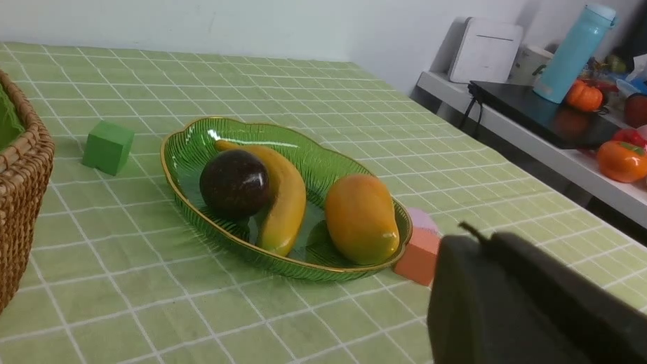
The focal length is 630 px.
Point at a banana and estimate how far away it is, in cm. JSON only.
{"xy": [280, 228], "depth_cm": 53.0}
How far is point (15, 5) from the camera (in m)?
0.82
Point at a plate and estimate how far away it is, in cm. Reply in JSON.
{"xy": [314, 163], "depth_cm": 70.9}
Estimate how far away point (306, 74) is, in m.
1.14
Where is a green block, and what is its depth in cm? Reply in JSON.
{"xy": [108, 145], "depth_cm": 59.1}
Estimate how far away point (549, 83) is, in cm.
146.4
